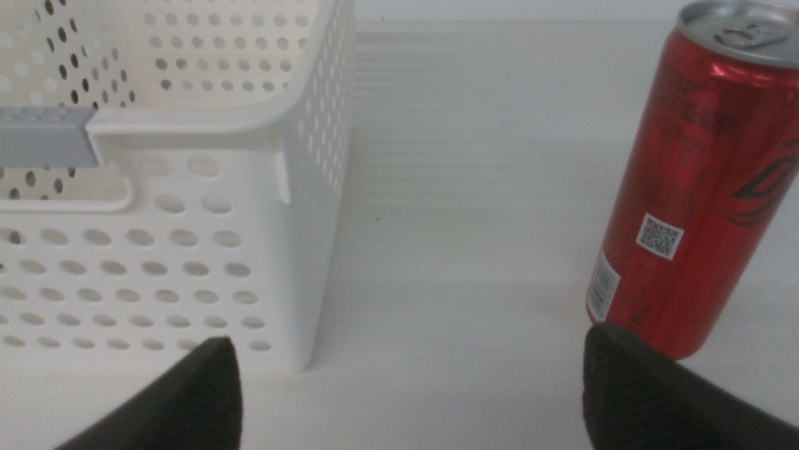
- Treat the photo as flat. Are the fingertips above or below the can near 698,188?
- below
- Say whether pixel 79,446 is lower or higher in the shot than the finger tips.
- lower
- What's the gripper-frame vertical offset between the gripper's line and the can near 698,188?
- 0.4in up
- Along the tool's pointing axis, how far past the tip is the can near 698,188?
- about 3.8in
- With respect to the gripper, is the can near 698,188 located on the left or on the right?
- right
